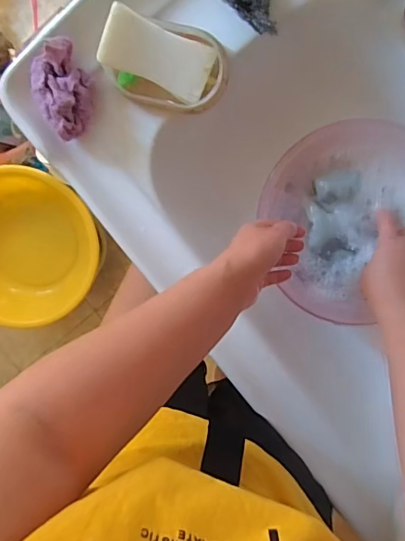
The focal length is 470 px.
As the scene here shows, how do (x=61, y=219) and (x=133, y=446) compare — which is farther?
(x=61, y=219)

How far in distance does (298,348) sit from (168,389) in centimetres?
25.1

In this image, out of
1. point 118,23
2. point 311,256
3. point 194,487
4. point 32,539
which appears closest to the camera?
point 32,539

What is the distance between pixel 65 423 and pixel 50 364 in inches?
1.50

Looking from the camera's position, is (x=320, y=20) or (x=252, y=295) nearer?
(x=252, y=295)

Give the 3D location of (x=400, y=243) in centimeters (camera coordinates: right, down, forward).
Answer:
(22.5, -3.1, 52.0)

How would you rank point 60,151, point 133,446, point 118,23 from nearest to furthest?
point 133,446, point 118,23, point 60,151

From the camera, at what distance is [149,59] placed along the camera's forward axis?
474mm

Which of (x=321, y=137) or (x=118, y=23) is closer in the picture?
(x=118, y=23)

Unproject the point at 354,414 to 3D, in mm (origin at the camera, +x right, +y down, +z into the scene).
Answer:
(184, 174, 558)

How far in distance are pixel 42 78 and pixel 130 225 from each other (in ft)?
0.575

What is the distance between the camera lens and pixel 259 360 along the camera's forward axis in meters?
0.560

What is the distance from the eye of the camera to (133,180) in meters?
0.540

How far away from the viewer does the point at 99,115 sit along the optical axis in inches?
21.12

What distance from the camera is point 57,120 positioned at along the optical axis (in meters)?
0.502

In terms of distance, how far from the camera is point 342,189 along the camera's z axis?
562mm

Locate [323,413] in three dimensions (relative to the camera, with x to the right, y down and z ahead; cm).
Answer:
(14.6, 17.2, 56.0)

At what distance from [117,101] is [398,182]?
34.3 centimetres

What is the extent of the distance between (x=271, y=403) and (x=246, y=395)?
34 mm

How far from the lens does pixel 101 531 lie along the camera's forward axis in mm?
229

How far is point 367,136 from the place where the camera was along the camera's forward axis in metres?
0.552

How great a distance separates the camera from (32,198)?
126.5cm

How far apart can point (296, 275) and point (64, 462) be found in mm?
404
